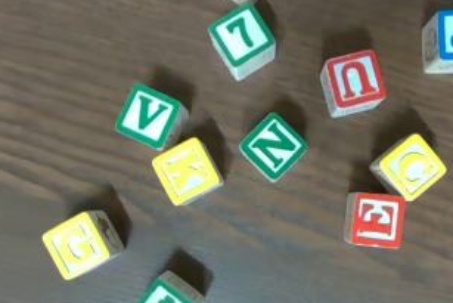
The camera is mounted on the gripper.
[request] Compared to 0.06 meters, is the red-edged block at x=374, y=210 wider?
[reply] No.
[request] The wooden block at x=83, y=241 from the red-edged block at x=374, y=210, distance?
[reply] Around 0.168 meters.
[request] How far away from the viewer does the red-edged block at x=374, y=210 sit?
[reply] Around 0.278 meters.
